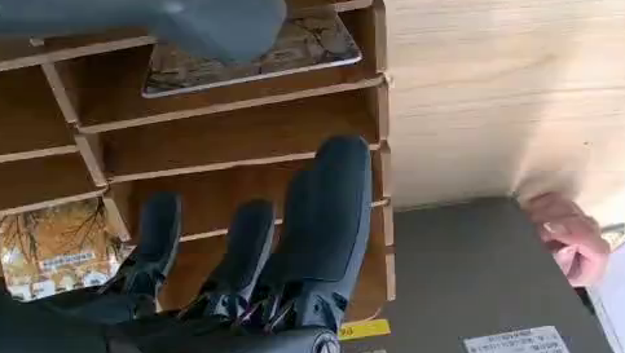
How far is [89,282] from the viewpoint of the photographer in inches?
8.48

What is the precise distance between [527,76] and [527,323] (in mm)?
163

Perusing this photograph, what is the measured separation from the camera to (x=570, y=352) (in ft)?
1.19

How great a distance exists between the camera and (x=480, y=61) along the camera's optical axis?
12.49 inches

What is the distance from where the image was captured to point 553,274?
0.41 meters

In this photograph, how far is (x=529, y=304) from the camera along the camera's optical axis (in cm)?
39.0

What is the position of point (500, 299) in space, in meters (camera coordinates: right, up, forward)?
(0.131, -0.087, 0.394)

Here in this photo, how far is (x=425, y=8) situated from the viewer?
27.4 cm

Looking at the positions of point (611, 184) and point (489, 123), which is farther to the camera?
point (611, 184)

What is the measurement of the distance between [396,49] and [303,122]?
0.362 ft

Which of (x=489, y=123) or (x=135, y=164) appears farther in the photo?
(x=489, y=123)

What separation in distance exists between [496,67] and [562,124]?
9.9 centimetres

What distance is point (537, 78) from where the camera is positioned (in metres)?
0.34

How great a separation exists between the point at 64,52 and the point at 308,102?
3.49 inches

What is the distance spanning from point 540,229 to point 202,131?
340 mm

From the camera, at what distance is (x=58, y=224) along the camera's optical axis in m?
0.21

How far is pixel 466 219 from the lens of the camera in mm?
454

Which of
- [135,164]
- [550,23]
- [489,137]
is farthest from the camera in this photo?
[489,137]

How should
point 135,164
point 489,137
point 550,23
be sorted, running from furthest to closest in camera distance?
point 489,137
point 550,23
point 135,164

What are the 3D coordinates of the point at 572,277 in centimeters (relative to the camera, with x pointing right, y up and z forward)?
(21.1, -8.3, 46.0)

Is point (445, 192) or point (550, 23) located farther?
point (445, 192)

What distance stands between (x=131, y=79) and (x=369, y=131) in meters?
0.09

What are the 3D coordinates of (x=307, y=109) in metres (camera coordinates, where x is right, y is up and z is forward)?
(-0.002, 0.025, 0.212)
